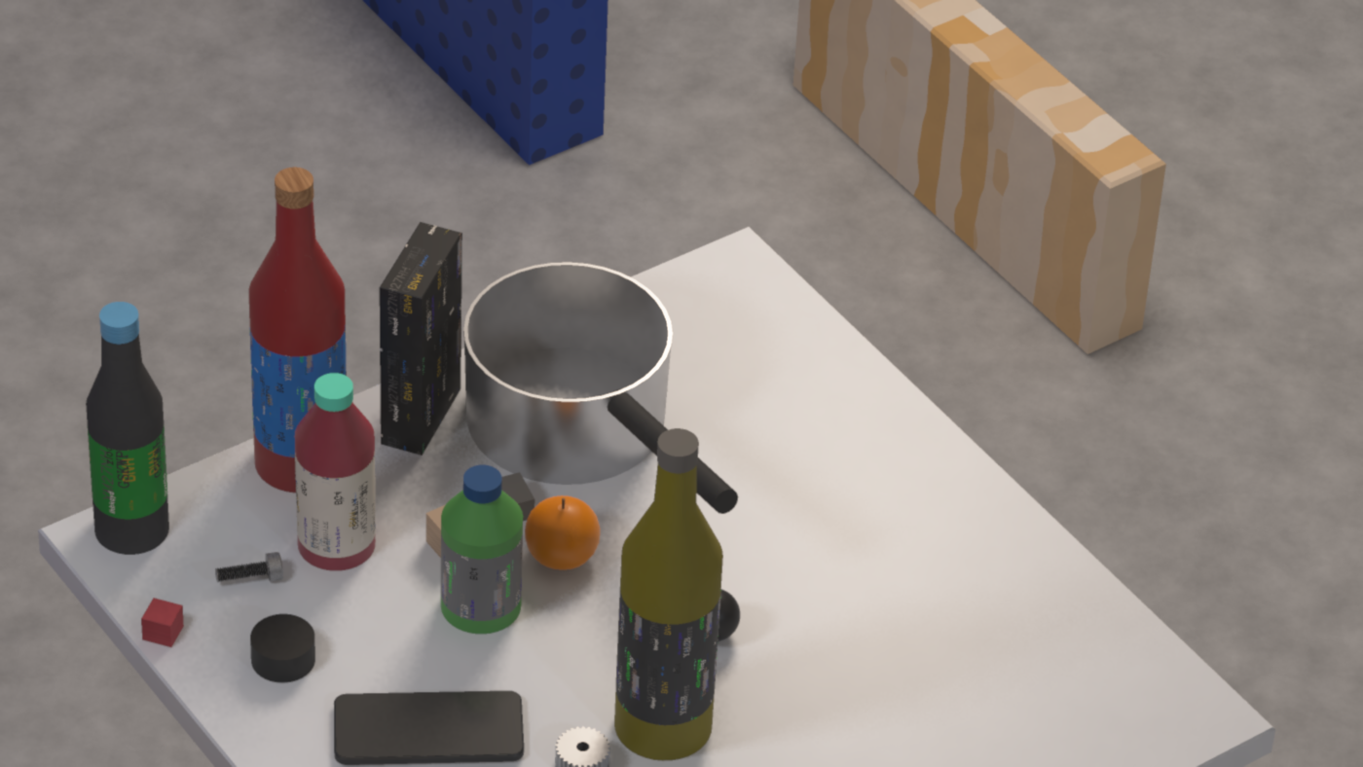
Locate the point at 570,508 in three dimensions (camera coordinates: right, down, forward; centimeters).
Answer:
(-8.9, 9.9, 357.9)

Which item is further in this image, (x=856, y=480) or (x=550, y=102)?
(x=550, y=102)

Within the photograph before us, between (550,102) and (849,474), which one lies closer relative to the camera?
(849,474)

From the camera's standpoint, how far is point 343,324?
357.3 centimetres

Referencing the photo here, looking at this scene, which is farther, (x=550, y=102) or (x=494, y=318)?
(x=550, y=102)

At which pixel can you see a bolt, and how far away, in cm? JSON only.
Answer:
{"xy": [253, 569], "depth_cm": 357.3}

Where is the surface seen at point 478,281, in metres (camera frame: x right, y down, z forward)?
(-0.224, -0.112, 4.960)

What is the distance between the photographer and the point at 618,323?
376.2 centimetres

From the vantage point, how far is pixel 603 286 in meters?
3.74

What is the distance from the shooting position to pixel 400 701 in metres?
3.48

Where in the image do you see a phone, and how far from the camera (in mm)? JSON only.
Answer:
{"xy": [428, 727], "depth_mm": 3463}

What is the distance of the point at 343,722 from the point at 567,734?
0.17 metres

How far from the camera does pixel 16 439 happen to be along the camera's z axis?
15.574 ft

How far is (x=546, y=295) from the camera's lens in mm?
3754

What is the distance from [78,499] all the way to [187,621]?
3.815 feet

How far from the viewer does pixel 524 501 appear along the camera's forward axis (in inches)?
142.96

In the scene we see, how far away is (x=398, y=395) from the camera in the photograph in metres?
3.66

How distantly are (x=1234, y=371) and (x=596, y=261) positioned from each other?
0.71 meters

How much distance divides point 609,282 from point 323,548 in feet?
1.15
